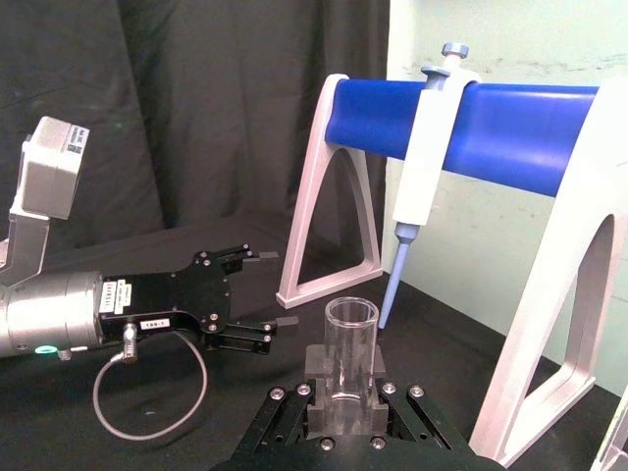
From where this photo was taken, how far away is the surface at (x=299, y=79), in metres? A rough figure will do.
In camera coordinates, the surface at (x=299, y=79) has a depth of 0.74 metres.
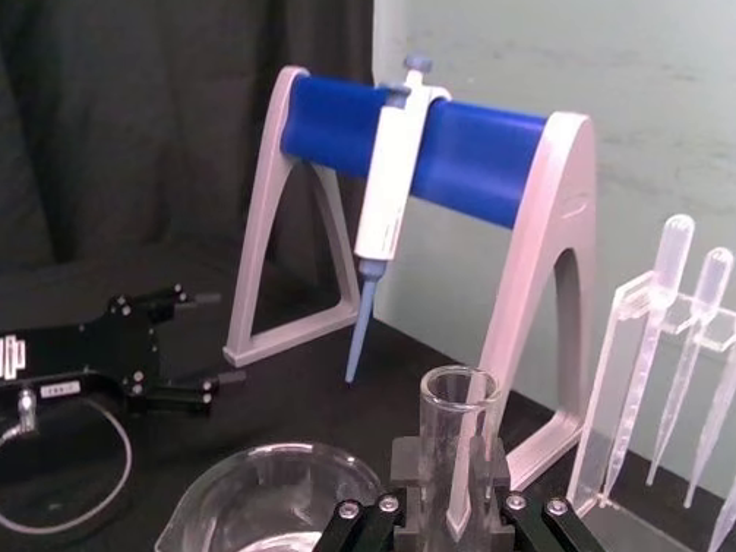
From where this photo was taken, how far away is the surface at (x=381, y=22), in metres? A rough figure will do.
In camera coordinates, the surface at (x=381, y=22) has a depth of 0.91 metres.
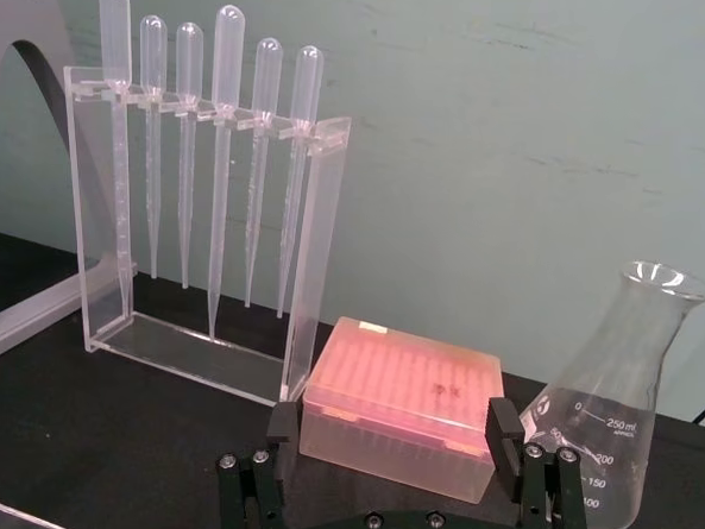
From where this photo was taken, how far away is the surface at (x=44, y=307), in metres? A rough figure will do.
In camera coordinates, the surface at (x=44, y=307) has a depth of 0.36 metres.
